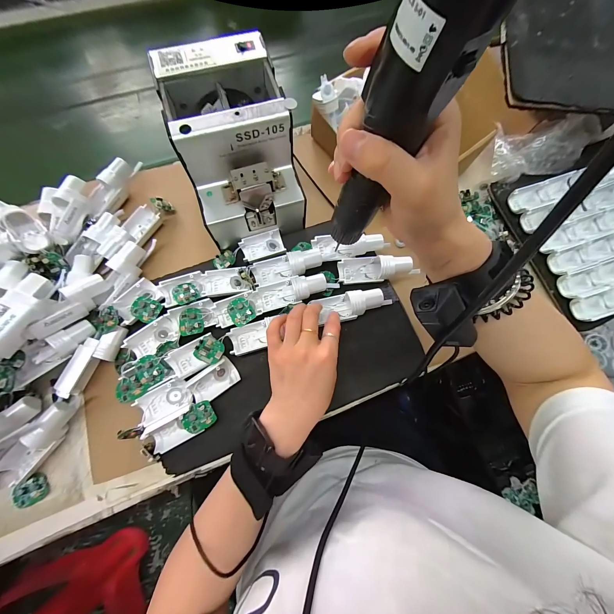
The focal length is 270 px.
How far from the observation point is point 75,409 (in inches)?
12.15

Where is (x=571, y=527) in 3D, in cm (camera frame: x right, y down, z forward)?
(18.1, 15.1, 18.2)

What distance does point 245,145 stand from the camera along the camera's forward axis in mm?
291

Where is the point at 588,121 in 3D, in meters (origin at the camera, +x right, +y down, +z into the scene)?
(0.422, -0.278, 0.399)

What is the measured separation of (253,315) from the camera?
0.333m

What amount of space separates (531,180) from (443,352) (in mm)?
300

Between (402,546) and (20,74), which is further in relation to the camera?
(20,74)

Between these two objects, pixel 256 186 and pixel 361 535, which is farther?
pixel 256 186

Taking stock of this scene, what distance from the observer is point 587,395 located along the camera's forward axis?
0.214 m

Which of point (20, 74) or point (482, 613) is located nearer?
point (482, 613)

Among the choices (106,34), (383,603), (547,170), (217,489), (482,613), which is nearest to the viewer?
(482,613)

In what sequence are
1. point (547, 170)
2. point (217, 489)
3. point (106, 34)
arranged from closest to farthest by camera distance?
point (217, 489) → point (547, 170) → point (106, 34)

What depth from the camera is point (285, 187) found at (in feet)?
1.076

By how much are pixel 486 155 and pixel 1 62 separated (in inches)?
43.07

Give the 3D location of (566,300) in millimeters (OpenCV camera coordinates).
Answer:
(360, -8, 369)

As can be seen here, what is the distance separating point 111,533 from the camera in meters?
0.872

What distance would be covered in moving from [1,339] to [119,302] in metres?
0.106

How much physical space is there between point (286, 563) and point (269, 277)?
30.0 cm

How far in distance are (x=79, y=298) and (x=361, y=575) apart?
15.43 inches

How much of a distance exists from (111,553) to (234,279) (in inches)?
40.90

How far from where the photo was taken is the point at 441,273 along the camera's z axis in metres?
0.217

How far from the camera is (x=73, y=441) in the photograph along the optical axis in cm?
31.8

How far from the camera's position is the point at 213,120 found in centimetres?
26.8
